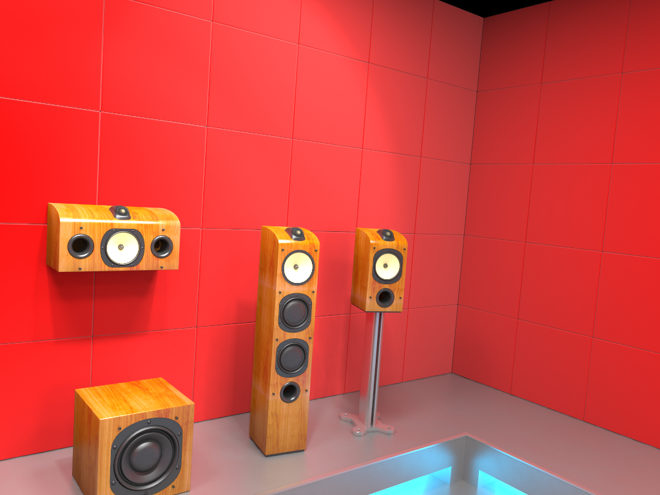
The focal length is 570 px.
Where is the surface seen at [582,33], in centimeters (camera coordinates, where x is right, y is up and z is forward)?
(149, 126, 336)

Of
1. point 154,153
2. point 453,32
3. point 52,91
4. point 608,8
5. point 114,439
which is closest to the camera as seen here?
point 114,439

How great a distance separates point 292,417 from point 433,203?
5.96ft

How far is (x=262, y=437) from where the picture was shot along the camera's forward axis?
2635 millimetres

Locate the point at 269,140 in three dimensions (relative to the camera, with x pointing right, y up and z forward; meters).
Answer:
(-0.32, 0.57, 3.01)

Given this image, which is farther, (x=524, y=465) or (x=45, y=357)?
(x=524, y=465)

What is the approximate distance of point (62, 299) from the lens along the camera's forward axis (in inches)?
97.6

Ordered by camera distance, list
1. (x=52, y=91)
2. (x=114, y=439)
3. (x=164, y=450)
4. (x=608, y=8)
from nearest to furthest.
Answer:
(x=114, y=439) < (x=164, y=450) < (x=52, y=91) < (x=608, y=8)

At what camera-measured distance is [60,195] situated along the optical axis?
7.96 feet

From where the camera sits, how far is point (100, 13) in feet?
8.01

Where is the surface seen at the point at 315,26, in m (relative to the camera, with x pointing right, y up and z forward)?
(-0.08, 1.20, 3.11)

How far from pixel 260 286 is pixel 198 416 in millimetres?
805

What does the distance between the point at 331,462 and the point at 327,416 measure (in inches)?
21.4

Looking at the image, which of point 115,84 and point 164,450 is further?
point 115,84

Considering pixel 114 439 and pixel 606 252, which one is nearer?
pixel 114 439

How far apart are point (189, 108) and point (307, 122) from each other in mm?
686

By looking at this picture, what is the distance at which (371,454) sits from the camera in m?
2.72

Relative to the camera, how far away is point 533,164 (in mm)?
3617

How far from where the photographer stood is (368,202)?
348cm

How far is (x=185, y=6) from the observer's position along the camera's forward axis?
8.74 feet

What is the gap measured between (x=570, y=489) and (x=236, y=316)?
1.78 m

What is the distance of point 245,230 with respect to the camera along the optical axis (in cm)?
298

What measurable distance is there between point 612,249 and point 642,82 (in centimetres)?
92
